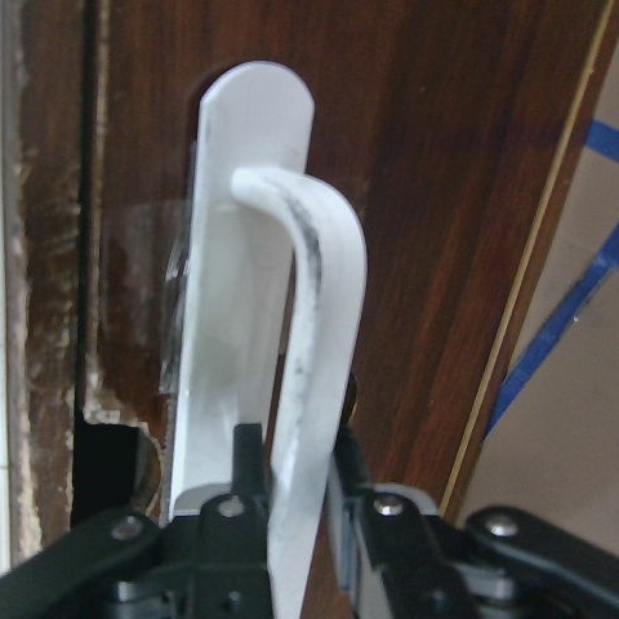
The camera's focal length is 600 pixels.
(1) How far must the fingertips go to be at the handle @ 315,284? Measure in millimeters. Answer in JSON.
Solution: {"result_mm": 60}
